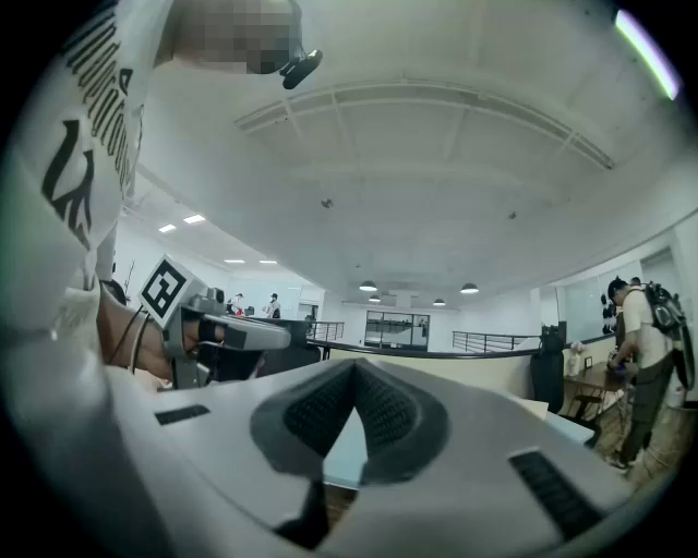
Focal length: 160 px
I'm wondering how far the spot at pixel (310, 143) is from the spot at pixel (386, 138).
Options: 206 cm | 372 cm | 63 cm | 114 cm
Answer:
114 cm
Estimate how far from the lens the spot at pixel (404, 192) is.
Options: 162 cm | 285 cm
Answer:
285 cm
How much distance separates the camera from the spot at pixel (402, 146)?
Options: 368 cm | 199 cm | 108 cm
Answer:
199 cm
Compared to the spot at pixel (414, 133), how much farther from the lens is the spot at pixel (336, 187)?
Options: 203 cm | 114 cm
Answer:
114 cm
Looking at this photo, what's the depth of the spot at pixel (386, 138)?
Options: 191 cm | 639 cm | 350 cm | 1167 cm
Answer:
191 cm
Estimate the distance from the camera to the spot at pixel (310, 143).
Options: 205 cm | 97 cm
Answer:
205 cm
